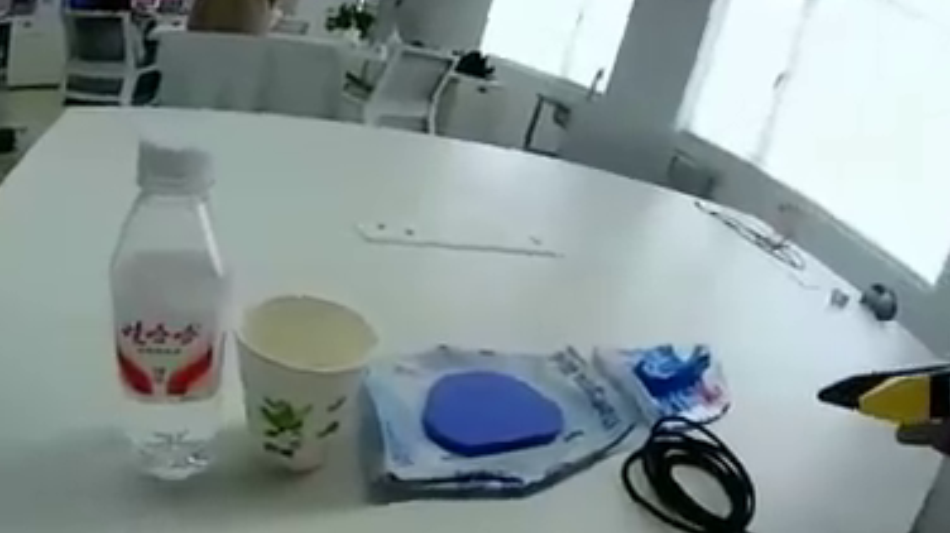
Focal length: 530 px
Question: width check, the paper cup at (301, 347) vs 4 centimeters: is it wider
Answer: Yep.

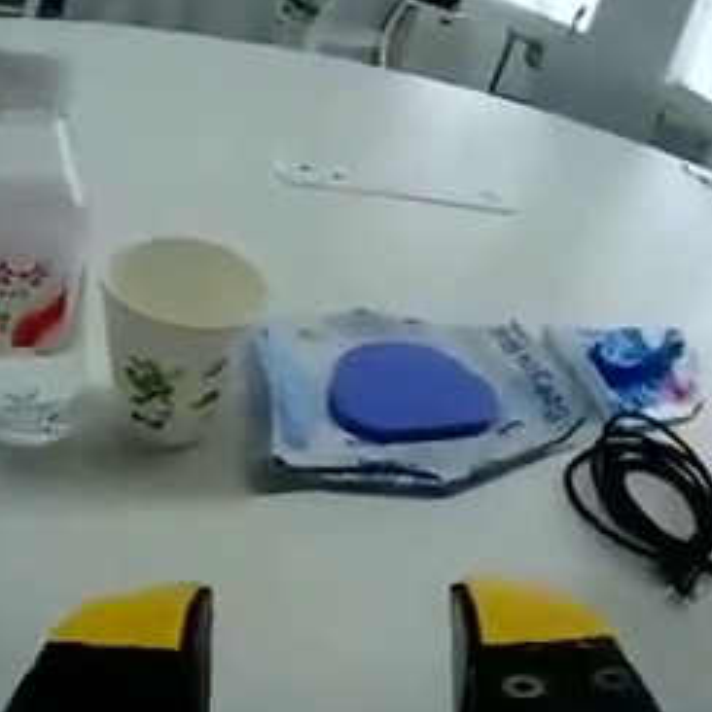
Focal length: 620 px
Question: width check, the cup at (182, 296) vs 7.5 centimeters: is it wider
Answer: Nope.

